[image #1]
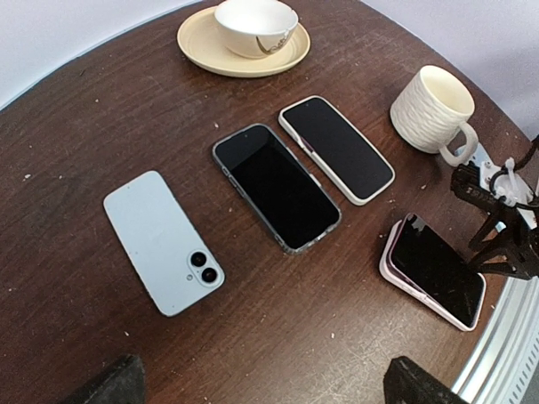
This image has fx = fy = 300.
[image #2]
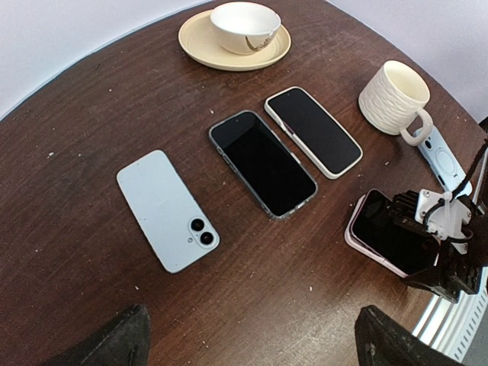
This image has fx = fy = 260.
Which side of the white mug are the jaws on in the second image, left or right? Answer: left
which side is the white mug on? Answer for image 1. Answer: right
